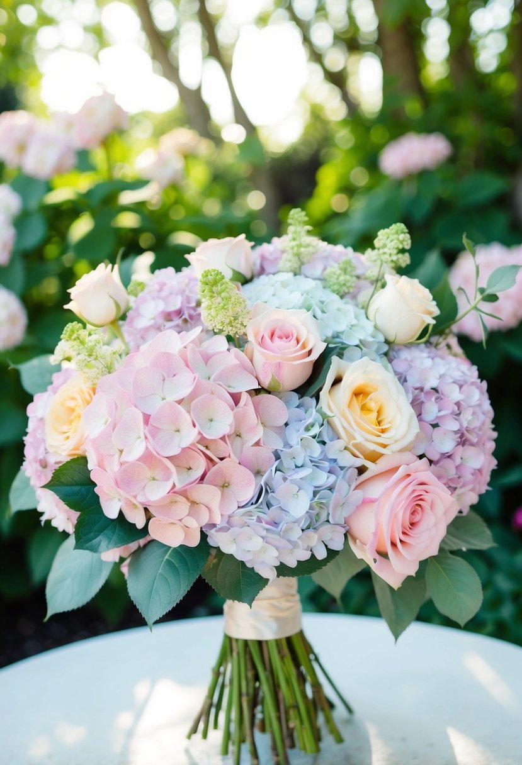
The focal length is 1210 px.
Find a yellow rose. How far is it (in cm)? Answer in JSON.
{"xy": [368, 409], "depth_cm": 77.1}
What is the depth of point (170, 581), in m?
0.760
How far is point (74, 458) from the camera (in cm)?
78.0
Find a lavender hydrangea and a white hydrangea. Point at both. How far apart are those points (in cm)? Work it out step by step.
Lavender hydrangea: pixel (294, 498), depth ≈ 74.3 cm
White hydrangea: pixel (320, 308), depth ≈ 82.1 cm
Offset across the image ≈ 12.3 cm
Depth offset = 82.1 − 74.3 = 7.8 cm
Straight-line distance = √(offset across the image² + depth offset²) = √(12.3² + 7.8²) = 14.6 cm
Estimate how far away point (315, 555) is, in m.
0.764
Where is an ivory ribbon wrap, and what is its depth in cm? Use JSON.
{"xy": [266, 613], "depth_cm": 87.1}
